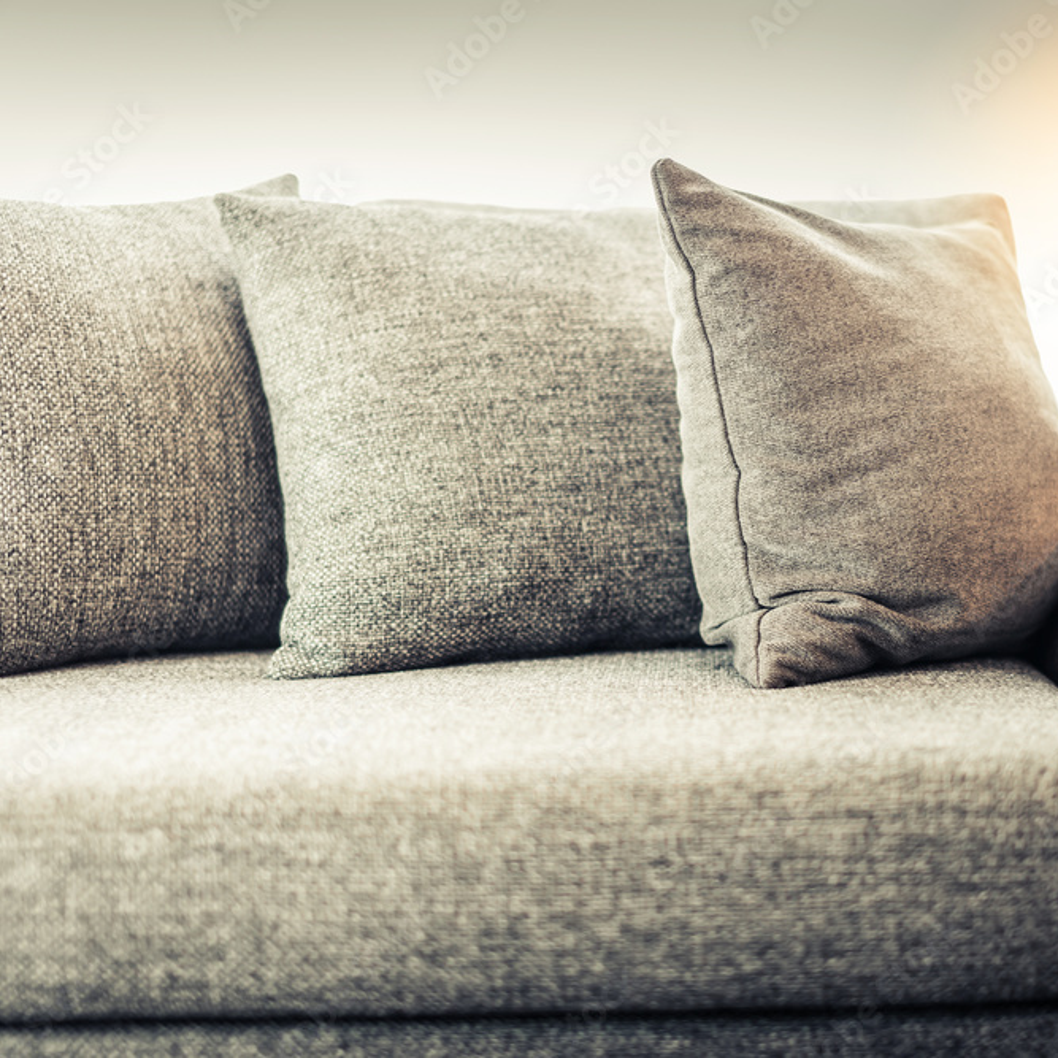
(1) the camera and the sofa backrest cushion at (470, 430) less than 40 centimetres apart?
Solution: No.
(2) Depth reading at the sofa seat cushion at (536, 838)? Use cm.
Solution: 77.0 centimetres.
(3) How far is it from the sofa seat cushion at (536, 838) over to the sofa backrest cushion at (470, 430)? Use cm.
Solution: 44.7 centimetres.
